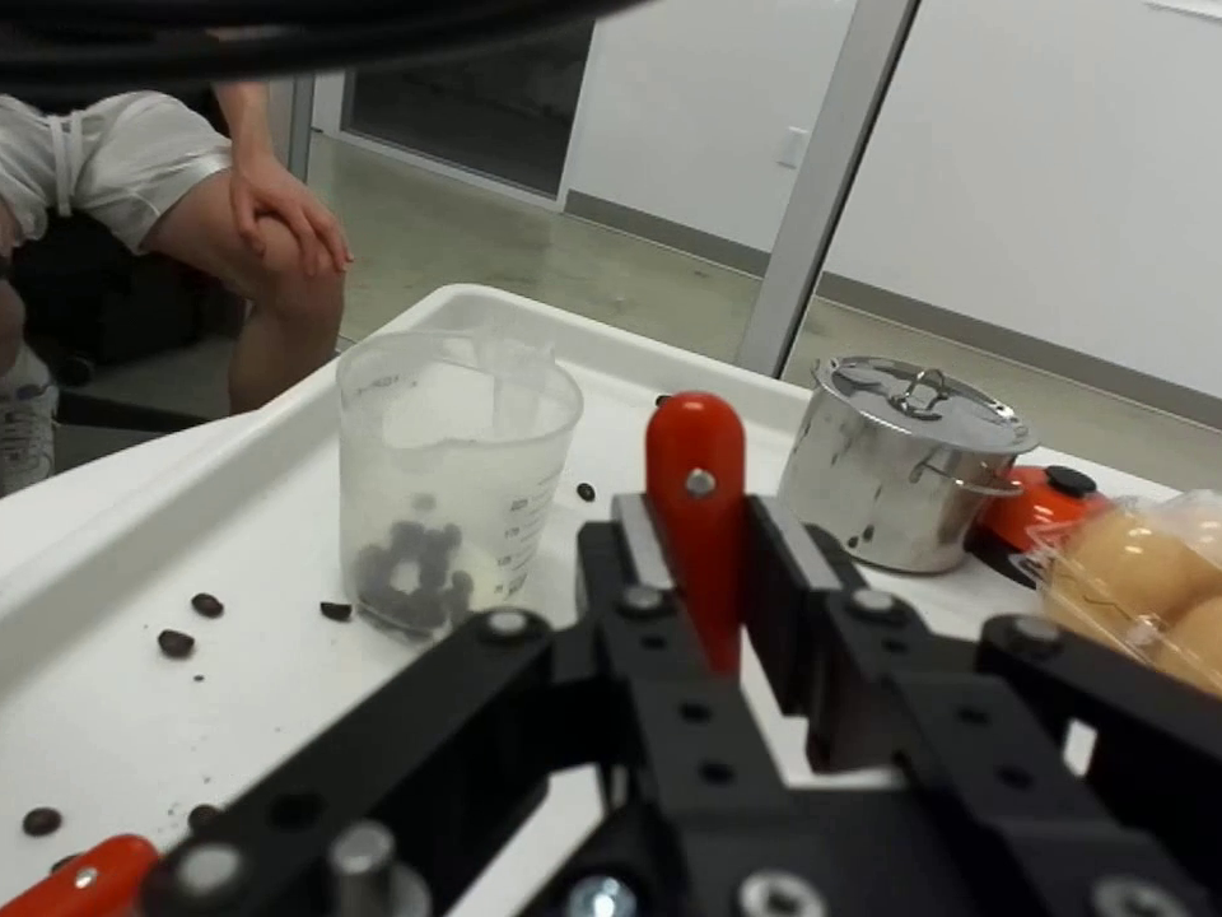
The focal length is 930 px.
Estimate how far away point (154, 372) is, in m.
1.732
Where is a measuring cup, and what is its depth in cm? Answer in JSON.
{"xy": [458, 403], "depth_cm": 35.2}
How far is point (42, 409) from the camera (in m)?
1.203
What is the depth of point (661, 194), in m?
2.944
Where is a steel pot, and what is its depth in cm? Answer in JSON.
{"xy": [912, 443], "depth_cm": 38.6}
